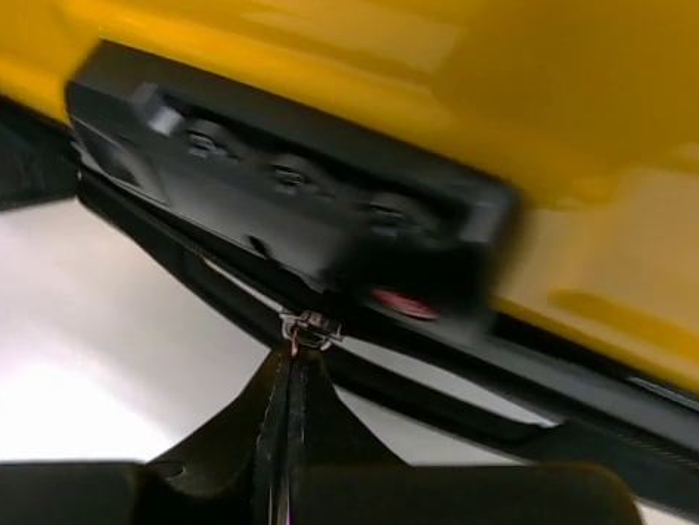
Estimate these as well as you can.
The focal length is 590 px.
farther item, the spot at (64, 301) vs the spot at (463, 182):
The spot at (64, 301)
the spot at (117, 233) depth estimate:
295 mm
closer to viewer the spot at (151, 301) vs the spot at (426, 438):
The spot at (426, 438)
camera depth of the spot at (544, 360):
124 mm
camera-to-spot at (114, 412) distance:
259 mm
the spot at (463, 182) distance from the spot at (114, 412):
223 mm
